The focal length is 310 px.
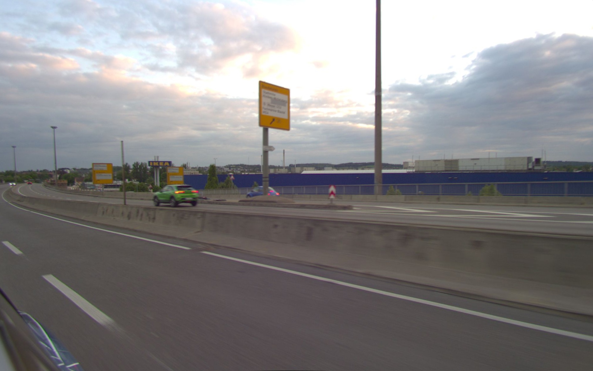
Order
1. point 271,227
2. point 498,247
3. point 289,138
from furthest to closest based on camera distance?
point 289,138 > point 271,227 > point 498,247

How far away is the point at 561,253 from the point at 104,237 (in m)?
12.3

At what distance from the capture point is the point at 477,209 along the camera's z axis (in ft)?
57.3

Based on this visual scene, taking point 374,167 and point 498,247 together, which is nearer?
point 498,247

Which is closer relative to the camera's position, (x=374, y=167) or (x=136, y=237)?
(x=136, y=237)

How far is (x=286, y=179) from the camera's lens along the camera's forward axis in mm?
76487

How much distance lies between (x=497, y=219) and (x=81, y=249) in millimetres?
14287

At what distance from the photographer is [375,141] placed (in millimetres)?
30942

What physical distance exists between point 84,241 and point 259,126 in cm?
1288

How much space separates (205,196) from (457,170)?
57573mm

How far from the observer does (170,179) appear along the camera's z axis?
6100 centimetres

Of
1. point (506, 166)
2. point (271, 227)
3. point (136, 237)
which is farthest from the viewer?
point (506, 166)

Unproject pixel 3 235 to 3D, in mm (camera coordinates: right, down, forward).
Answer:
(-11440, 1958, 12223)

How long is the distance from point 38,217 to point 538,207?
31.2m

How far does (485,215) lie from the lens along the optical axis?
1353 centimetres

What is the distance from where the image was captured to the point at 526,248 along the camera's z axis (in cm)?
425

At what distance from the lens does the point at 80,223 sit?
1538 centimetres

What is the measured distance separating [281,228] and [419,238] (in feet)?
10.3

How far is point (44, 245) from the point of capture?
9.41 metres

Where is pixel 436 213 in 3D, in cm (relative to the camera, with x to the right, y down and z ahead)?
(733, 141, 1560)

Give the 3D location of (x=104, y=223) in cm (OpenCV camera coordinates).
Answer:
(-870, 177, 1430)

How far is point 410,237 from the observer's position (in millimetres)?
5242

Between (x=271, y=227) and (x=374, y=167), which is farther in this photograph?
(x=374, y=167)
